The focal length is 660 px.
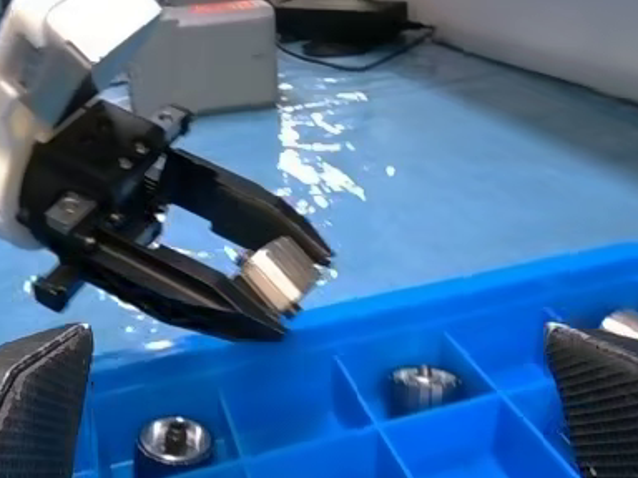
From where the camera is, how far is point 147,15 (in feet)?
0.631

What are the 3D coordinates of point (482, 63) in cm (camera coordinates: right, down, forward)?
(21.0, -22.6, 89.2)

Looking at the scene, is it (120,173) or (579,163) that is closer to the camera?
(120,173)

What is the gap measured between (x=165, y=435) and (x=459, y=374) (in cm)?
12.9

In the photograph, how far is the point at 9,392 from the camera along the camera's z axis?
7.1 cm

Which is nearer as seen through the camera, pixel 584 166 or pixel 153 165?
pixel 153 165

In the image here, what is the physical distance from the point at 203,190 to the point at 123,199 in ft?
0.124

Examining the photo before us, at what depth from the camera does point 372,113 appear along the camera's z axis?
73.7 centimetres

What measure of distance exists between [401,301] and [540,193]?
0.948 ft

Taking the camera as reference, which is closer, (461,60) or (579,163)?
(579,163)

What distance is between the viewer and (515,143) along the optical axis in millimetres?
640

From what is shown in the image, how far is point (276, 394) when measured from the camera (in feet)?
0.903

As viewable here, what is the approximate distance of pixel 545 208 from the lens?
510mm

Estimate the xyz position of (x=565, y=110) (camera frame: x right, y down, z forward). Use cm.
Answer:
(25.5, -13.3, 72.3)

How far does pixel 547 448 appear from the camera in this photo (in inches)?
9.59

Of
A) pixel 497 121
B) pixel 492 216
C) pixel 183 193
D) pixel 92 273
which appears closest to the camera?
pixel 92 273

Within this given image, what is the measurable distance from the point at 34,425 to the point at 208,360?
7.41 inches

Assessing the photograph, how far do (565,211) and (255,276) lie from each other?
0.346m

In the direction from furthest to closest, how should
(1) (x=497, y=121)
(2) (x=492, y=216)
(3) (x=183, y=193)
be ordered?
1. (1) (x=497, y=121)
2. (2) (x=492, y=216)
3. (3) (x=183, y=193)

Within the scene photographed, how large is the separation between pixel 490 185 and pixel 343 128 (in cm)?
19.6

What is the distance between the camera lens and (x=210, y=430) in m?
0.256

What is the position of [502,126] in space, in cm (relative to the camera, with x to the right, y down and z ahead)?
(18.1, -11.0, 68.6)

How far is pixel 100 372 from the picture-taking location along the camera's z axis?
0.796 feet
